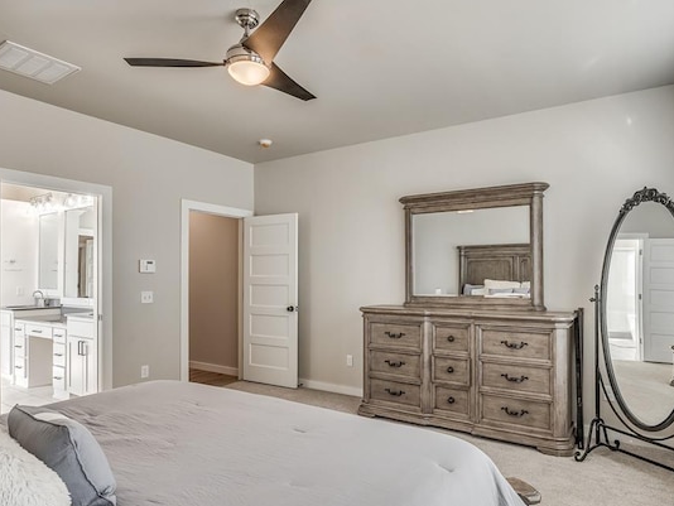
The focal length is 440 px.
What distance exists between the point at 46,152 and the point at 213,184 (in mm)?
1671

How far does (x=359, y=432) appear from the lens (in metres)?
1.63

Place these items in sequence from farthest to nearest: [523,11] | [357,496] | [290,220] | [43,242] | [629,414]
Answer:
[43,242], [290,220], [629,414], [523,11], [357,496]

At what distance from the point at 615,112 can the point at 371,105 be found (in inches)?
73.9

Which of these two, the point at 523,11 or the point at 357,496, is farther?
the point at 523,11

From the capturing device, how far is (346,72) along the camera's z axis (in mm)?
3059

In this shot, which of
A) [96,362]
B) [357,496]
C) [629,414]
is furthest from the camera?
[96,362]

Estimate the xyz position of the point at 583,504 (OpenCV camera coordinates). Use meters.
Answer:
(1.34, 1.37, 2.27)

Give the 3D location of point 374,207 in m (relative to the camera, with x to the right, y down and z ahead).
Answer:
(0.39, -0.46, 4.56)

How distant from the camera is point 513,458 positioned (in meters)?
2.88

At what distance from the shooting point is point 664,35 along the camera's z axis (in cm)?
252

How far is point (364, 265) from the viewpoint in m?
4.60

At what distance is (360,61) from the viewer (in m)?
2.89

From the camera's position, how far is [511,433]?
3.12 meters

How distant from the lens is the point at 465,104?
357 cm

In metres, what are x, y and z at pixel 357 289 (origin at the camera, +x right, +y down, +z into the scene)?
(0.23, 0.39, 4.62)

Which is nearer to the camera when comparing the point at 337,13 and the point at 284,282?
the point at 337,13

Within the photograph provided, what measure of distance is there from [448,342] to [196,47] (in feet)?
8.91

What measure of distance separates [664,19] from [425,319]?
2.43m

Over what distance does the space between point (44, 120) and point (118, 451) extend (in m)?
3.21

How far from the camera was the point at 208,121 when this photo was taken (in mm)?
4056

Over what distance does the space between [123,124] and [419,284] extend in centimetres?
309
